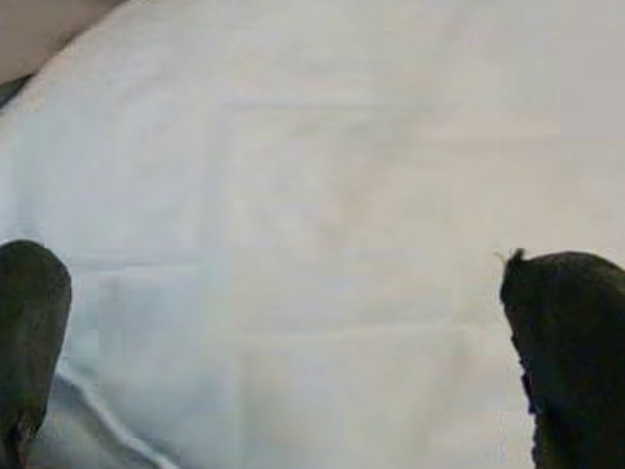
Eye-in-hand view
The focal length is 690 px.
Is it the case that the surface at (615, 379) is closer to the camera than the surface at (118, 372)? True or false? True
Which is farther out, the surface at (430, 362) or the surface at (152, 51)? The surface at (152, 51)
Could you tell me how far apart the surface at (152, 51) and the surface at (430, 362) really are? ~221 millimeters
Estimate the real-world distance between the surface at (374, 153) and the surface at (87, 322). ~160 millimeters
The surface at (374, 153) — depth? ~348 millimeters
